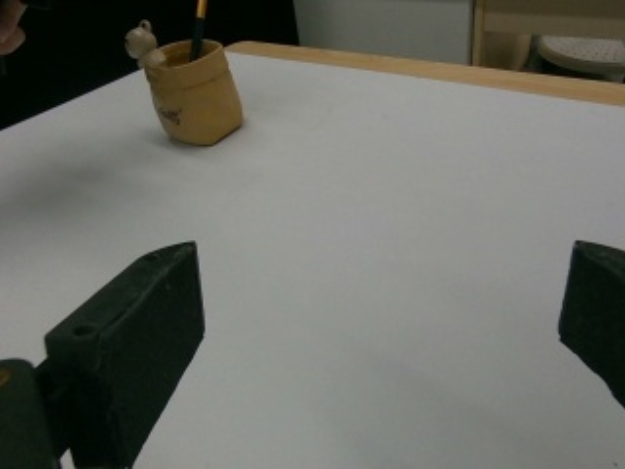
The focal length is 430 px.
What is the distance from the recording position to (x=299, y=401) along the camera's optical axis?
19.5 cm

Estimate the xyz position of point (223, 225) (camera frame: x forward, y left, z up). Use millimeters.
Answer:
(308, 63, 6)

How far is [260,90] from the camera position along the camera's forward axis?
0.49 meters

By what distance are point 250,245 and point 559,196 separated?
0.679 ft

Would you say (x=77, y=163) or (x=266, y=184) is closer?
(x=266, y=184)

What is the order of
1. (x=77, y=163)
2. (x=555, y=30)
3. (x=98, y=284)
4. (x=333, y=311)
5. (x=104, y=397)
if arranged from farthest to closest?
1. (x=555, y=30)
2. (x=77, y=163)
3. (x=98, y=284)
4. (x=333, y=311)
5. (x=104, y=397)

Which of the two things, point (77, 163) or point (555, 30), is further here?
point (555, 30)

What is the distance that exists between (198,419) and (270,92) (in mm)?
378

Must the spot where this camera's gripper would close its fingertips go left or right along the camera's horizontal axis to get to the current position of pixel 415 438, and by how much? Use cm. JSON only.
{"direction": "right", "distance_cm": 2.6}

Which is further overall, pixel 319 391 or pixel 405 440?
pixel 319 391

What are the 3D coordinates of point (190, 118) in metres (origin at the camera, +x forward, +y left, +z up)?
(0.387, 0.108, 0.104)

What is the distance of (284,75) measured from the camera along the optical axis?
518 millimetres

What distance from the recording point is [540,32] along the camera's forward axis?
49.54 inches

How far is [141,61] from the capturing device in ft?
1.25

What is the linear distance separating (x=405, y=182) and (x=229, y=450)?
20.9cm

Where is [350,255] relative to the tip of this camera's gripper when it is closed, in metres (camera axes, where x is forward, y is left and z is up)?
(0.151, -0.007, -0.004)

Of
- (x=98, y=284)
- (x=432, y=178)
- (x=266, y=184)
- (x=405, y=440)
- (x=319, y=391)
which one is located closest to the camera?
(x=405, y=440)

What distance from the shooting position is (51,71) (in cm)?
93.5

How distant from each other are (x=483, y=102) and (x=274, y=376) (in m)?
0.31

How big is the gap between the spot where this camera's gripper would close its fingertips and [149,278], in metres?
0.06

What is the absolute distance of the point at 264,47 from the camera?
2.217 ft

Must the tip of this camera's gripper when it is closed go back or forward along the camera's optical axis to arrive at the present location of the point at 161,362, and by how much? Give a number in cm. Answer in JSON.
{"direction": "back", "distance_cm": 3.4}

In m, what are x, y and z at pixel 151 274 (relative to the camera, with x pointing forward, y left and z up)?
(0.080, 0.029, -0.007)

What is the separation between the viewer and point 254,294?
251 mm

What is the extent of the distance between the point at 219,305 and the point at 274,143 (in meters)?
0.19

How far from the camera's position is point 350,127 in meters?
0.39

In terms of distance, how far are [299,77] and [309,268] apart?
323 millimetres
